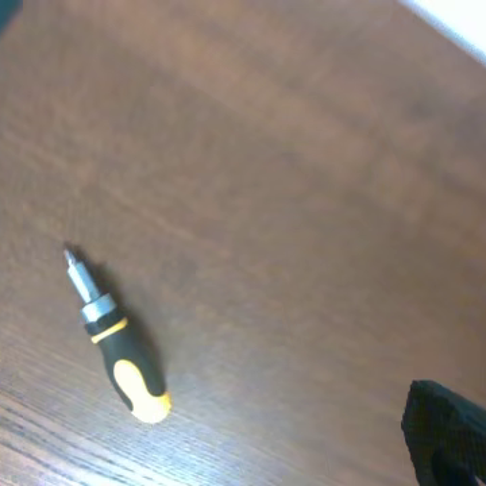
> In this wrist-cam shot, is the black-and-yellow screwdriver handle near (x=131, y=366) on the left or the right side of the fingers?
Left.
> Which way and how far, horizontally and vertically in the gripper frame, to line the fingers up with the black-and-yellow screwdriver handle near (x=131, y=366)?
37 mm to the left, 107 mm down.
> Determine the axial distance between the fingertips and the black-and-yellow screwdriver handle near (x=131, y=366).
138 mm.
